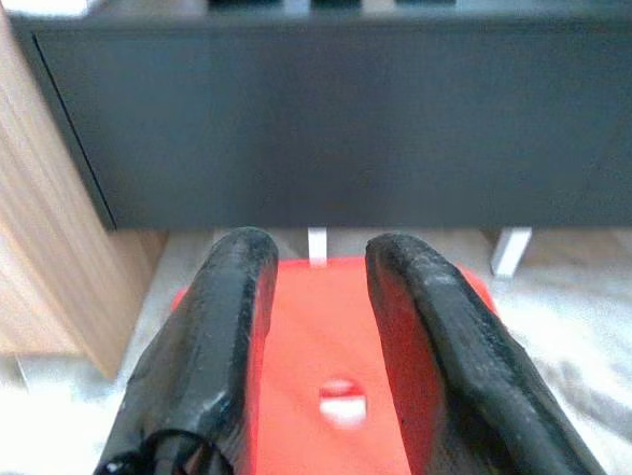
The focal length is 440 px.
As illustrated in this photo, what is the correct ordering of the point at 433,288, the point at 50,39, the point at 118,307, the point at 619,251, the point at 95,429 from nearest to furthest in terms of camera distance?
the point at 433,288 → the point at 50,39 → the point at 95,429 → the point at 118,307 → the point at 619,251

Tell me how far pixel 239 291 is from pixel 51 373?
2.778 feet

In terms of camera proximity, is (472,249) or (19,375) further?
(472,249)

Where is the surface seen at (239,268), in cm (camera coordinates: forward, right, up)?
(7.3, -1.3, -0.5)

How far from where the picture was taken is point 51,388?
0.730 meters

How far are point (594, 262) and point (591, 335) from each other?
0.609 ft

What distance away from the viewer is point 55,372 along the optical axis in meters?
0.746

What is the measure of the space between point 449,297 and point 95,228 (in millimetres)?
776

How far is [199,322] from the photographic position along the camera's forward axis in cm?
6.2

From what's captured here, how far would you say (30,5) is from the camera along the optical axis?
0.490m

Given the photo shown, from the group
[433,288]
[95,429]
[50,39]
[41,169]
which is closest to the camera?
[433,288]

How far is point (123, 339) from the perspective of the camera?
2.671 ft

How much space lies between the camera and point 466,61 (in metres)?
0.519

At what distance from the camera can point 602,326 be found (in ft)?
2.713

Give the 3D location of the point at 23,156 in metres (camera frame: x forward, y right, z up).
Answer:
(0.561, -0.389, 0.107)

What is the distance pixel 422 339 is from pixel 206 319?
0.032 meters

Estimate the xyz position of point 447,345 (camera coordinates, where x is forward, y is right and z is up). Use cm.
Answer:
(6.1, 1.8, -1.5)

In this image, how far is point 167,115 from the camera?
574mm

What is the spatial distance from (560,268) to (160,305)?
82.1cm

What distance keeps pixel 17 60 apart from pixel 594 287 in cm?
105.2

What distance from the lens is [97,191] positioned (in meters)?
0.669

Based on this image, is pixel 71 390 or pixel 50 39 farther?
pixel 71 390
